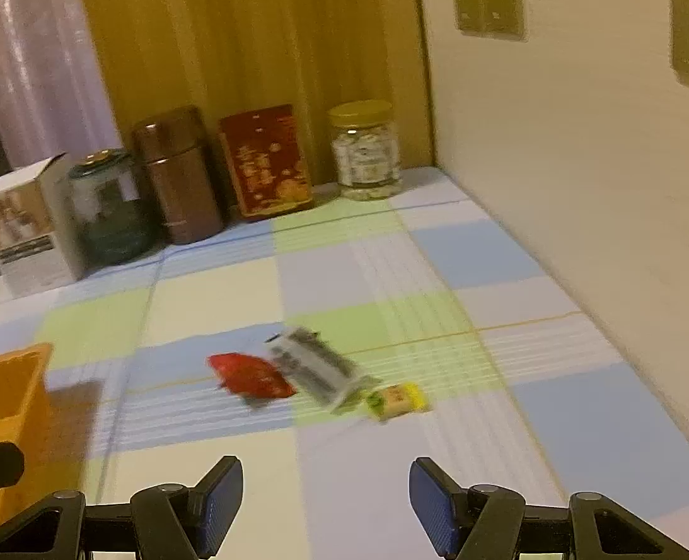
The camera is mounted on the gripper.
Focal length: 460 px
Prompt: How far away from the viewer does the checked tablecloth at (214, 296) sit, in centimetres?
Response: approx. 54.4 centimetres

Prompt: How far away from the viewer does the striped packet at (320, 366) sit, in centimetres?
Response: approx. 37.6 centimetres

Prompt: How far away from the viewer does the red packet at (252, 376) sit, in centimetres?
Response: approx. 37.3 centimetres

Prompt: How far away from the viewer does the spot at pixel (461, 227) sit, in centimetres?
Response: approx. 60.5 centimetres

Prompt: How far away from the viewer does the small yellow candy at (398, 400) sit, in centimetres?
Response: approx. 35.6 centimetres

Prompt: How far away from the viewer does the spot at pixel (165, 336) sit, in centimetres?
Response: approx. 49.2 centimetres

